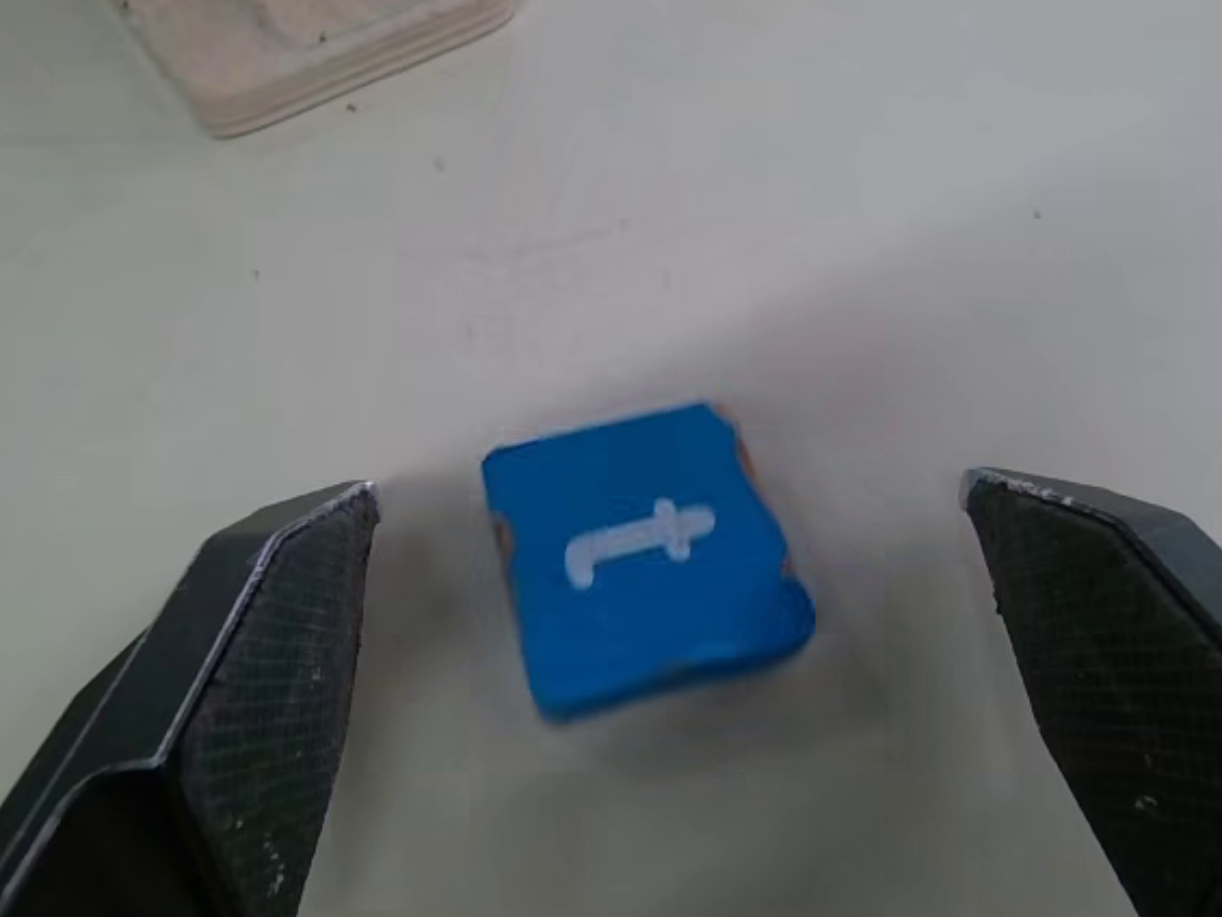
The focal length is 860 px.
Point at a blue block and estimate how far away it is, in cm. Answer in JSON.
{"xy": [643, 546], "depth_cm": 9.5}
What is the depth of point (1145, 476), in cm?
10.9
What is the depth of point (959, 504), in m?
0.106
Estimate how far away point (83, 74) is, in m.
0.143
